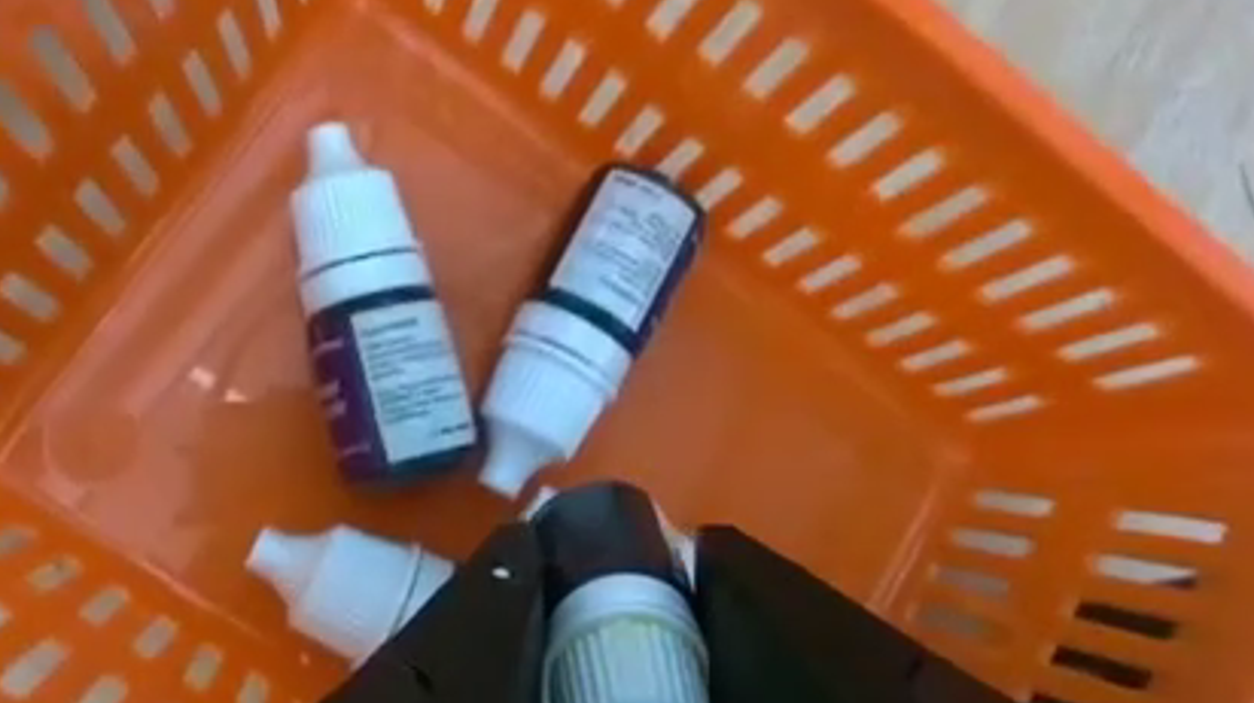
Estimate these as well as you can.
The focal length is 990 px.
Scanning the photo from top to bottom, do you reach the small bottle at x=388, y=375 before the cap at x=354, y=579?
Yes.
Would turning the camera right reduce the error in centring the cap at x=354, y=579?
No.
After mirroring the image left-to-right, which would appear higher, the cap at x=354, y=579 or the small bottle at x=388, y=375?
The small bottle.
